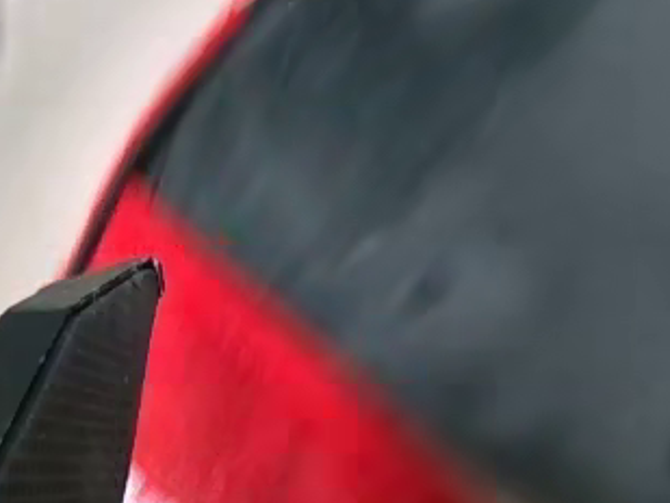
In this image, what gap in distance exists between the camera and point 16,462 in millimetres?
65

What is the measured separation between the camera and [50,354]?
0.241 ft

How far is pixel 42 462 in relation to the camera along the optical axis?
0.226 ft

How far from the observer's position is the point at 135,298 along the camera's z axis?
3.86 inches
